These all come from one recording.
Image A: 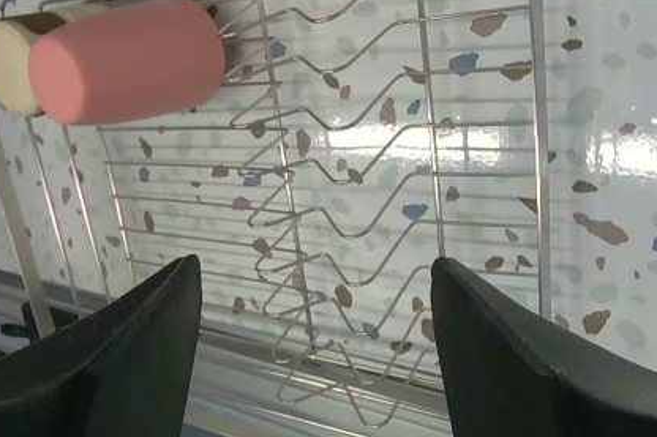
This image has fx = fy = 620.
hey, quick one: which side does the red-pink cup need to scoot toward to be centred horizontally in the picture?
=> right
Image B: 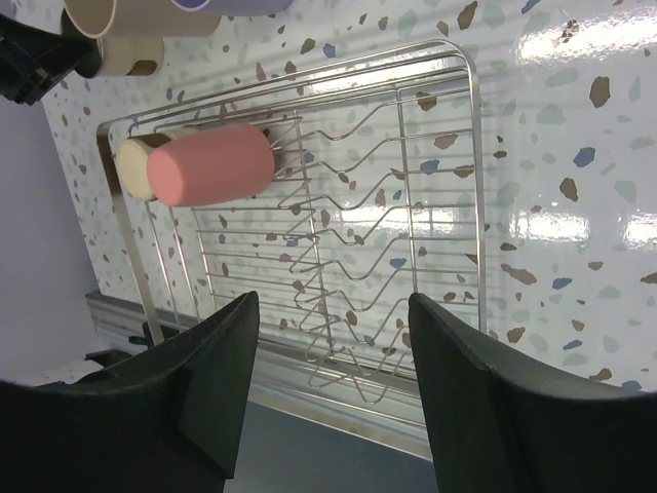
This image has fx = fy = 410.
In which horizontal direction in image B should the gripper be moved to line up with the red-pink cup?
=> left
